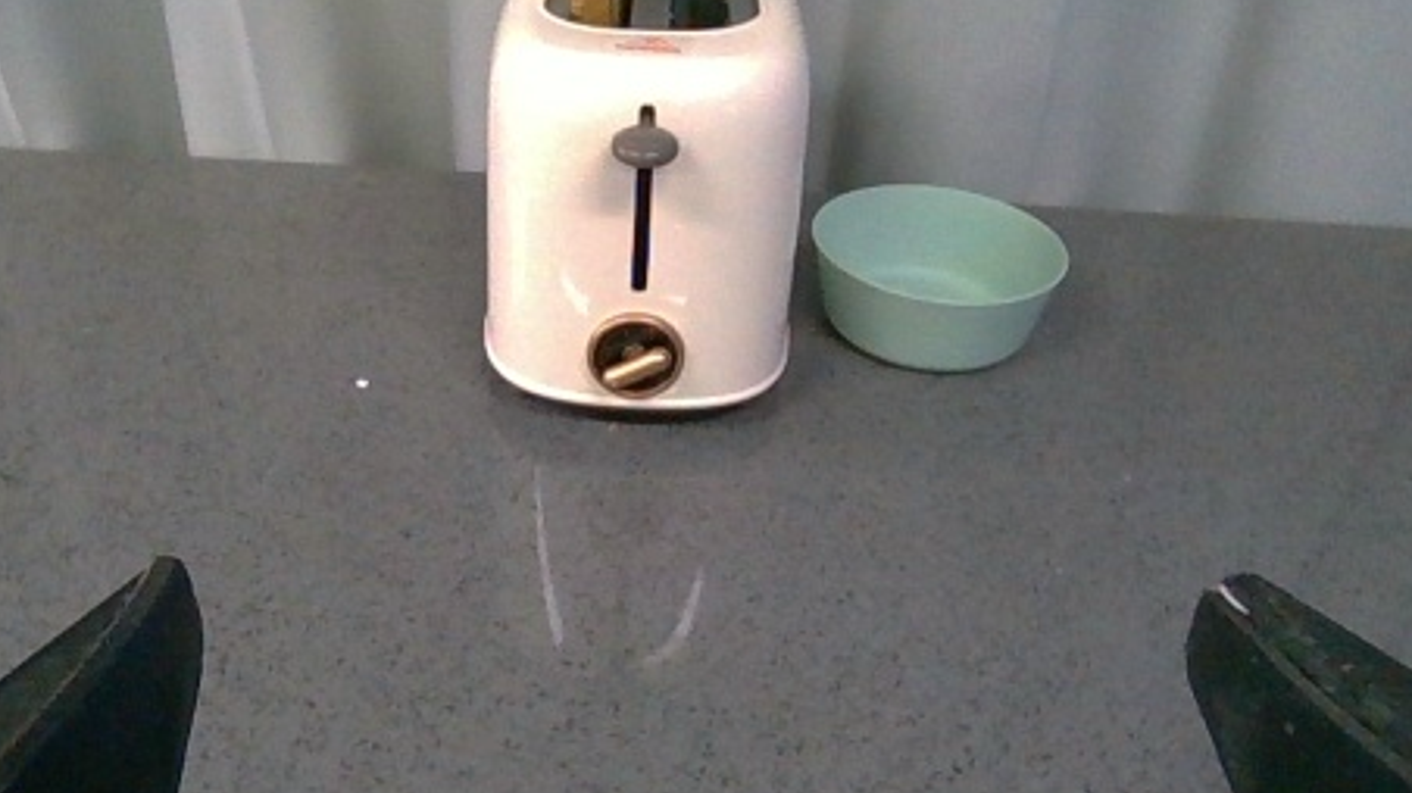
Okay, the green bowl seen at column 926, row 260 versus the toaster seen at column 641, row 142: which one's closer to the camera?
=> the toaster
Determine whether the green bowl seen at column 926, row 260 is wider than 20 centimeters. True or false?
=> false
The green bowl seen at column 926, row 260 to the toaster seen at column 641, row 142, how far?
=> 269 millimeters
